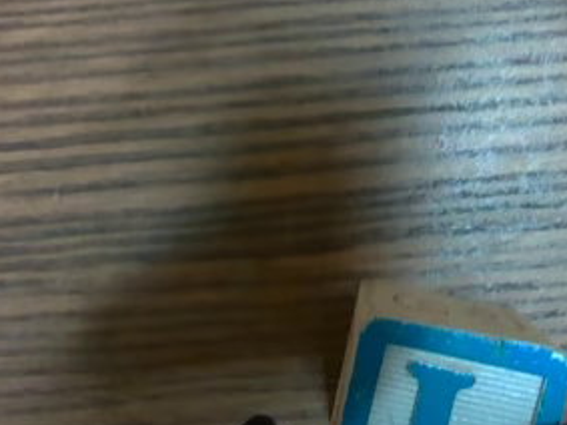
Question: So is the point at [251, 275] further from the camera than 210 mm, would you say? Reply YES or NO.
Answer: NO

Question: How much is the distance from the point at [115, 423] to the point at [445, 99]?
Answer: 82 mm

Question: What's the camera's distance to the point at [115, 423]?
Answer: 123 mm

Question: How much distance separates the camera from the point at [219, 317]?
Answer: 119 mm

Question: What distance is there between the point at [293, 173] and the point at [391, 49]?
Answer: 28 mm

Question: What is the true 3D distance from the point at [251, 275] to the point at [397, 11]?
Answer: 53 mm

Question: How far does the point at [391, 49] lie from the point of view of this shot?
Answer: 113 mm

